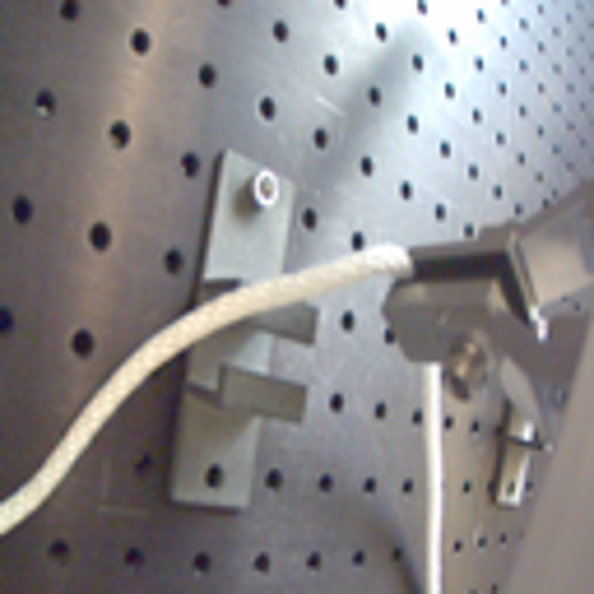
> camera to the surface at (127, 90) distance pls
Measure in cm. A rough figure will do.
14cm
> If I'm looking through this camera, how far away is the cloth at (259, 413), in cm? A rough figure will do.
I can't find the cloth in this picture.
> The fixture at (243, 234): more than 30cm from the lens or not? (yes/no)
no
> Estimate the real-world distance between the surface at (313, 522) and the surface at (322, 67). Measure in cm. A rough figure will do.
13cm
